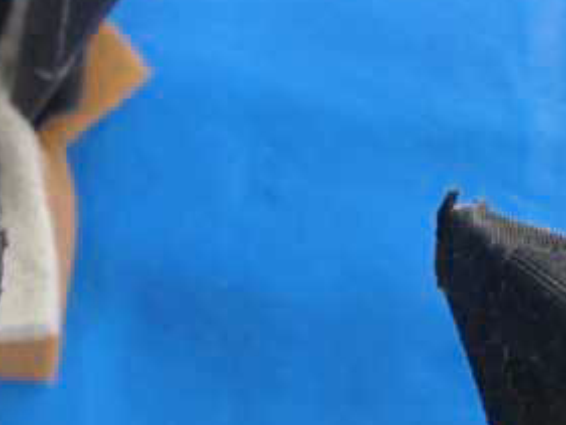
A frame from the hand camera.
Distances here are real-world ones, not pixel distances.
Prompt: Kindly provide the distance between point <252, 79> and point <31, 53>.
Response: 0.100 metres

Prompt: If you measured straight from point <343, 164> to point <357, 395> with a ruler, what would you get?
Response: 0.065 metres

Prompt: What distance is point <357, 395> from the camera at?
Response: 0.322 metres

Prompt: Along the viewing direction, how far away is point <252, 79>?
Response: 0.358 metres

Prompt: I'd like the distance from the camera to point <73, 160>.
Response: 0.341 metres

